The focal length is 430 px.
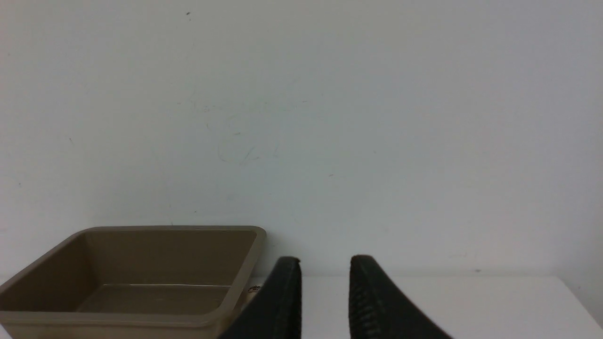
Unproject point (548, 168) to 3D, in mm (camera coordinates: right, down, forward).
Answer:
(337, -13, 610)

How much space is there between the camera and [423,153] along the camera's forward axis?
616mm

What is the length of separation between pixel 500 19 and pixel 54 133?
25.70 inches

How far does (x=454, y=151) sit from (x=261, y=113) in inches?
11.11

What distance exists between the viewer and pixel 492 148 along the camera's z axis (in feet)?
1.988

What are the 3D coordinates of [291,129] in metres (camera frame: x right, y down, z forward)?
(-0.028, -0.069, 0.620)

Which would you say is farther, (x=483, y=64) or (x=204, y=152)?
(x=204, y=152)

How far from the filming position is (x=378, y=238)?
671 mm

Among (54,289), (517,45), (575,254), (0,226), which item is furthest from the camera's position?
(0,226)

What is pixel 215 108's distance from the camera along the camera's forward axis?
619 mm

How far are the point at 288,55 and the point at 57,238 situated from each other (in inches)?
19.48

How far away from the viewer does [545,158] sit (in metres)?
0.605

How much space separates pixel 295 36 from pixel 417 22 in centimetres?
16.0

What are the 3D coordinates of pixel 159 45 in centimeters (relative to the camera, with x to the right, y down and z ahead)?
(-20.8, -18.2, 59.3)

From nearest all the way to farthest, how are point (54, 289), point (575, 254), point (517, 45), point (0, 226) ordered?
point (517, 45) → point (54, 289) → point (575, 254) → point (0, 226)

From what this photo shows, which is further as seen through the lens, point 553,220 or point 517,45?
point 553,220

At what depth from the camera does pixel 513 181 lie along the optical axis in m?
0.621

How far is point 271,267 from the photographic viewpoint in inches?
27.77

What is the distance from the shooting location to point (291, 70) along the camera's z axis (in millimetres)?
590

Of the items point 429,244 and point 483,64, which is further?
point 429,244

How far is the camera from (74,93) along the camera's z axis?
0.628 metres

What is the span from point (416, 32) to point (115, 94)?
0.432m

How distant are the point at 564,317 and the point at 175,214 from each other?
57.2cm
